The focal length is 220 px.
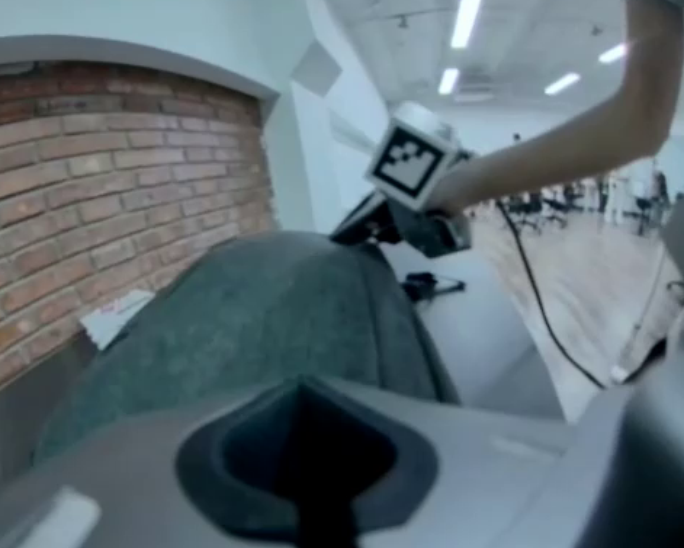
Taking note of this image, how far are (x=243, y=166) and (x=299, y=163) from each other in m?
0.26

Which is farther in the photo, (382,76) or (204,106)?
(382,76)

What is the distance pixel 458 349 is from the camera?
0.960 feet

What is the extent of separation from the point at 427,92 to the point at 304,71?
4809 mm

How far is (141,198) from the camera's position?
1.363 ft

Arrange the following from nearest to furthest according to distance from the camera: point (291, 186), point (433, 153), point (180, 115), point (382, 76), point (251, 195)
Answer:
point (433, 153)
point (180, 115)
point (251, 195)
point (291, 186)
point (382, 76)

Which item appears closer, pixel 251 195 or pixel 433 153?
pixel 433 153

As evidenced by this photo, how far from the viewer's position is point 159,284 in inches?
18.98

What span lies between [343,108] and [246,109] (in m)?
1.05

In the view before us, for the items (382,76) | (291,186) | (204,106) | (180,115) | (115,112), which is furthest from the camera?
(382,76)

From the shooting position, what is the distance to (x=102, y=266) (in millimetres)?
328

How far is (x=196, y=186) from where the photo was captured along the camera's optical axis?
58.8 centimetres

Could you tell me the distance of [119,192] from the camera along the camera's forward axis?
1.162ft

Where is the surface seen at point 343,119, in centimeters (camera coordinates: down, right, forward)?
(-124.7, 5.7, 157.2)

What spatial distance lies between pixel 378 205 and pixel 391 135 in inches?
3.22

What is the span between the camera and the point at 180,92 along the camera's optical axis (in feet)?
1.51

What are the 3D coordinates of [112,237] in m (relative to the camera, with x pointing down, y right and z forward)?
(-0.092, -0.554, 0.350)

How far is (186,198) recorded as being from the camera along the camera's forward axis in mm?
554

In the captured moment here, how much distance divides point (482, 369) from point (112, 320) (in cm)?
62.7

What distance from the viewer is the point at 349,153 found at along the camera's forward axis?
2.21m

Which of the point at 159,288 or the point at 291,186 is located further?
the point at 291,186

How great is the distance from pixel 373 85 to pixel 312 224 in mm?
3673

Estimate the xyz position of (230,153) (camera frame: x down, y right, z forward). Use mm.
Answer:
(-481, -420, 711)
